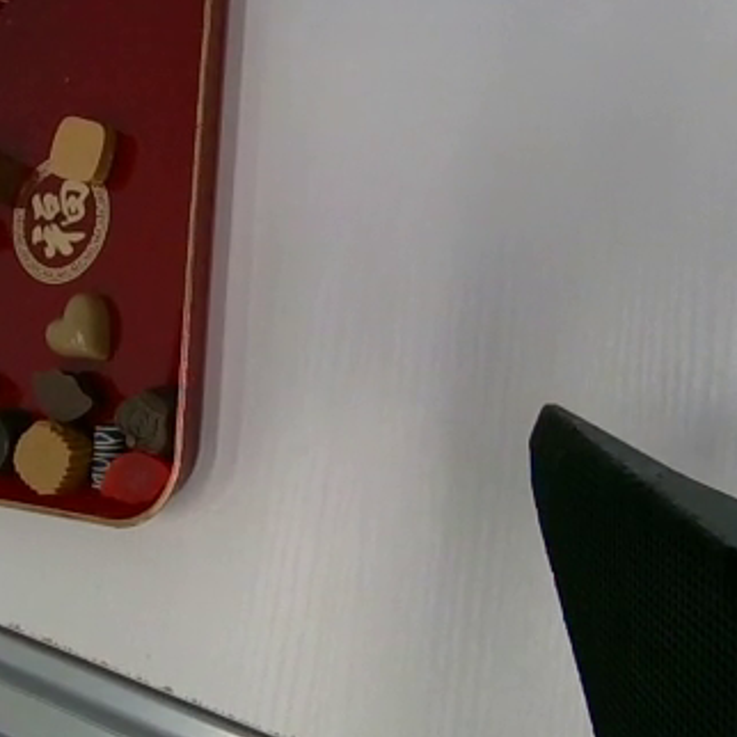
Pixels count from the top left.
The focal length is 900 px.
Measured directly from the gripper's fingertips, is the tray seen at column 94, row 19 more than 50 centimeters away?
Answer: No.
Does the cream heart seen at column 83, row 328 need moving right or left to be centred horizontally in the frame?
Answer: right
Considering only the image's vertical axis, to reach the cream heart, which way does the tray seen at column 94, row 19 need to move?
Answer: down
